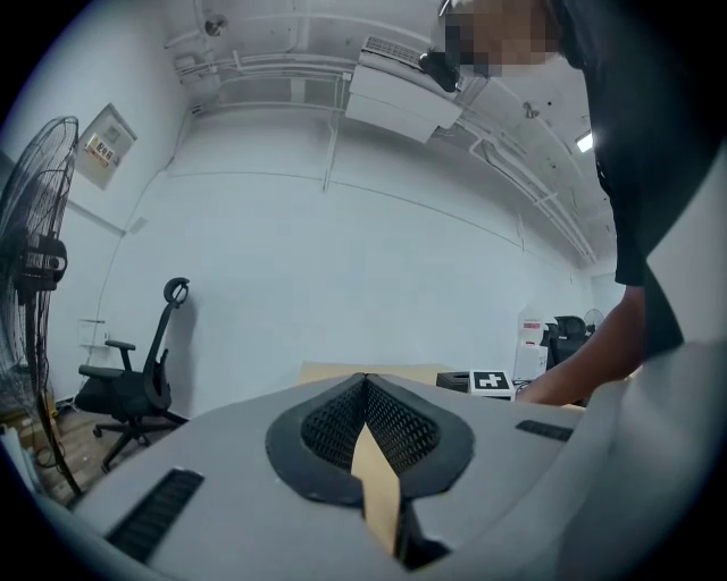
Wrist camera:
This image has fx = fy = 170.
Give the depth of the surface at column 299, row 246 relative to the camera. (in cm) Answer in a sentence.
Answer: The camera is separated from the surface at column 299, row 246 by 113.8 cm.
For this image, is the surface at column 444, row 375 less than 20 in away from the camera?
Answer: No.
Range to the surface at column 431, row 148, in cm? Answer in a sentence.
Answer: The camera is separated from the surface at column 431, row 148 by 164.0 cm.
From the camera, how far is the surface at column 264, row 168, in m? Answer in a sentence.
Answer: The surface at column 264, row 168 sits 1.140 m from the camera.
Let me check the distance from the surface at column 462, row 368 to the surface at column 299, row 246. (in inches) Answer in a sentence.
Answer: Measured point to point, the surface at column 462, row 368 and the surface at column 299, row 246 are 66.2 in apart.
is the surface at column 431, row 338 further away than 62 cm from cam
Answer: Yes.
